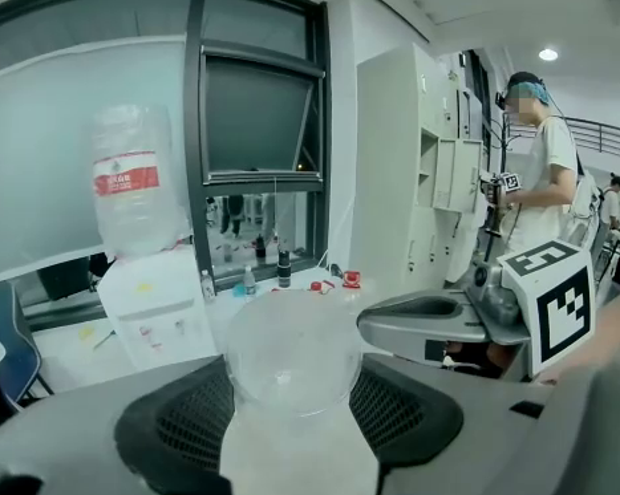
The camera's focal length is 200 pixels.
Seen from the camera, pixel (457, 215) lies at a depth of 1395 millimeters.
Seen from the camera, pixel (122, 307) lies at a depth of 411 millimeters.
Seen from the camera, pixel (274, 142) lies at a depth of 1291 millimeters.
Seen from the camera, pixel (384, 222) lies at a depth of 1130 millimeters.
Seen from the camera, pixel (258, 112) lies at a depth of 1157 millimeters.
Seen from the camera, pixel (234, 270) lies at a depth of 1423 millimeters.
